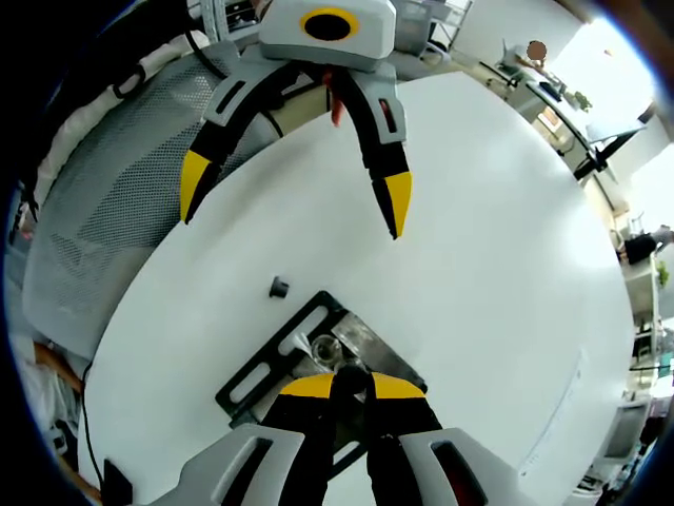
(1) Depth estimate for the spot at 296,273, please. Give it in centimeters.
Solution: Approximately 20.4 centimeters.
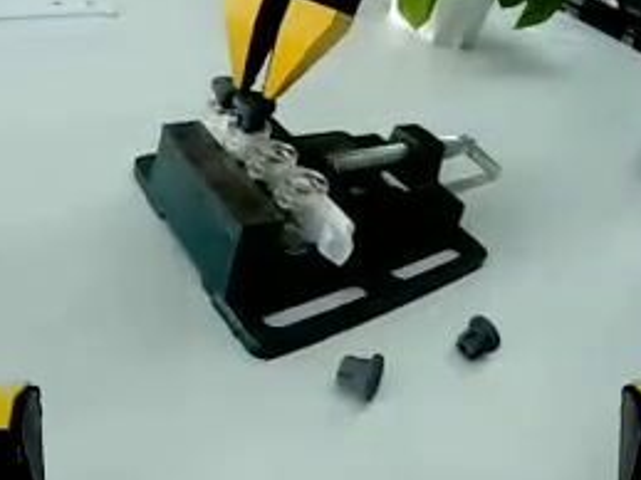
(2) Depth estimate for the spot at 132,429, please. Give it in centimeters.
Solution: Approximately 16.5 centimeters.
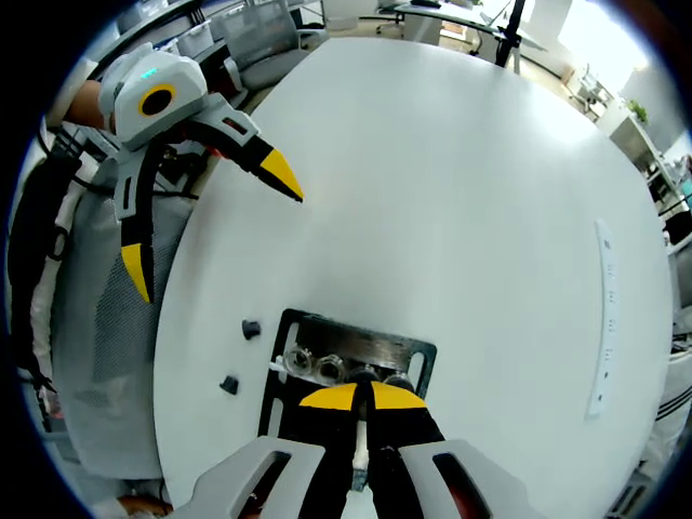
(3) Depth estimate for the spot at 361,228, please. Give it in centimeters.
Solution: Approximately 21.9 centimeters.
